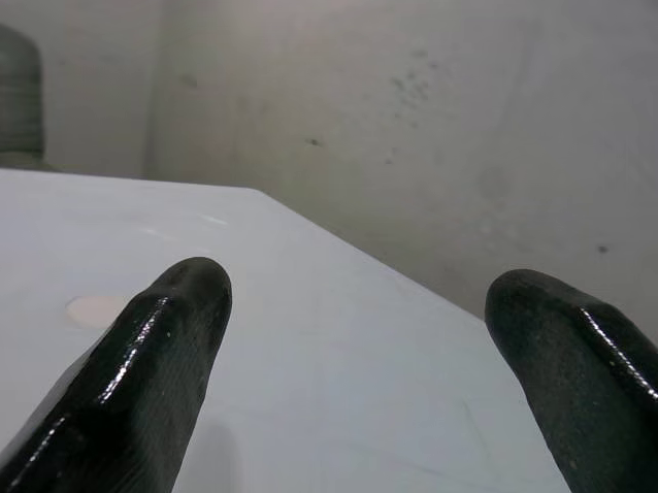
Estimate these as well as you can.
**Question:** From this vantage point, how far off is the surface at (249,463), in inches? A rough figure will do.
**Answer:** 9 in

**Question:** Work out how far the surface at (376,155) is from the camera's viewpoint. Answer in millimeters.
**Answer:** 826 mm

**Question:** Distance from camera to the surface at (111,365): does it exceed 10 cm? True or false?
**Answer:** False

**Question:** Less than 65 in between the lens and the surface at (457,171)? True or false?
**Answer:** True

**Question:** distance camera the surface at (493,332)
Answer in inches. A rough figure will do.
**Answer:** 4 in

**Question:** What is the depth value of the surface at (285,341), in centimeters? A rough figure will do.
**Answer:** 35 cm

